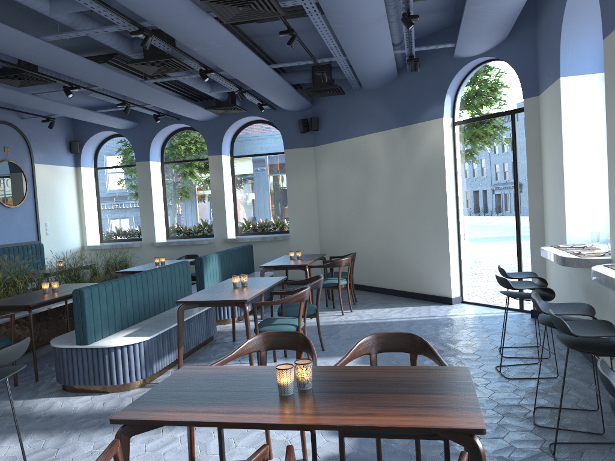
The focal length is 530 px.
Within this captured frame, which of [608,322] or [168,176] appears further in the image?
[168,176]

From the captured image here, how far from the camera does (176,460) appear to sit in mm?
3365

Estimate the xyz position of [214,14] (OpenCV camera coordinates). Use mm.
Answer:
(-912, -2123, 5236)

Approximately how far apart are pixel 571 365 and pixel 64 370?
14.8ft

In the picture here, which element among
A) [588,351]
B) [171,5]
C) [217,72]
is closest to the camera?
[588,351]

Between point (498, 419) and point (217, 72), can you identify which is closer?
point (498, 419)

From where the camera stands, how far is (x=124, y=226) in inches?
465

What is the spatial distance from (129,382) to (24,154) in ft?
22.8

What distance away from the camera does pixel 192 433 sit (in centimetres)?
278

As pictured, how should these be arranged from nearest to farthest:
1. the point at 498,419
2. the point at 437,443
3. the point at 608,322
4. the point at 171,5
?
1. the point at 608,322
2. the point at 437,443
3. the point at 498,419
4. the point at 171,5

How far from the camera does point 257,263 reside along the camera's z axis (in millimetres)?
10706

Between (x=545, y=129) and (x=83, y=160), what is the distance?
30.5ft

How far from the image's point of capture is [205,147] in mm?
11316

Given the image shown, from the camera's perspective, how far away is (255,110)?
1052cm

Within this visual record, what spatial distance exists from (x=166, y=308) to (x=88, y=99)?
20.4 feet

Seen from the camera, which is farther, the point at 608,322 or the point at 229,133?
the point at 229,133

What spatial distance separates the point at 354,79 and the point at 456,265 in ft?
10.7

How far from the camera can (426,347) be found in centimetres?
294

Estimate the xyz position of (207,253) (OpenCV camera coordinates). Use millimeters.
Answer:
(-2050, 462, 10917)

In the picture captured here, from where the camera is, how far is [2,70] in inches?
304

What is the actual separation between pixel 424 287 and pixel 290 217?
11.1ft

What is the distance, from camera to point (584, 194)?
5357mm

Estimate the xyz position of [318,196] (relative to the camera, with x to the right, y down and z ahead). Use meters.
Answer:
(0.20, -0.66, 10.34)
